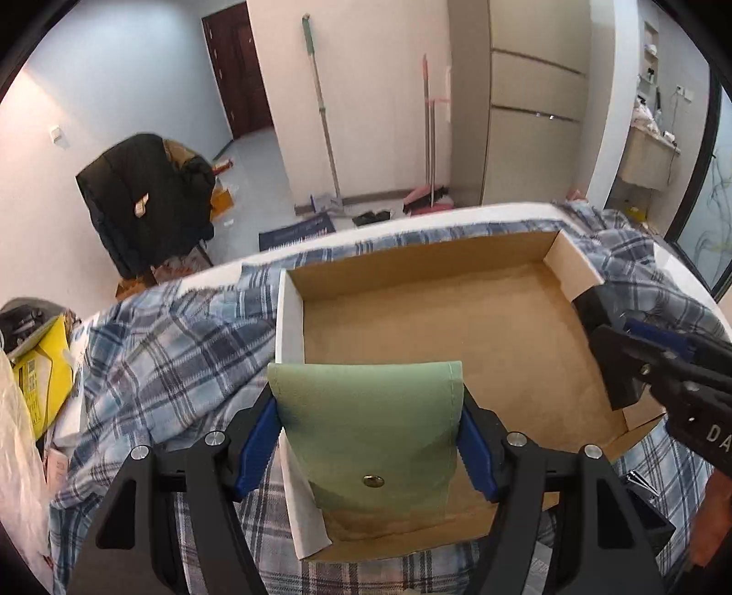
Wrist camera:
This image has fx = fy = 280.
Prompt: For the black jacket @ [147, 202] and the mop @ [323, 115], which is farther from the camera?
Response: The mop.

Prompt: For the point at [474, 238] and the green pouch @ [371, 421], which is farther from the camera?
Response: The point at [474, 238].

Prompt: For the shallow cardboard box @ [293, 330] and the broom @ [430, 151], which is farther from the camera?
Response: The broom.

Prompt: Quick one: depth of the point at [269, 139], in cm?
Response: Approx. 288.9 centimeters.

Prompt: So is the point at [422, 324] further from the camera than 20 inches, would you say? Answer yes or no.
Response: No.

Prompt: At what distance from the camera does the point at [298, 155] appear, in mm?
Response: Approx. 1339 millimeters.

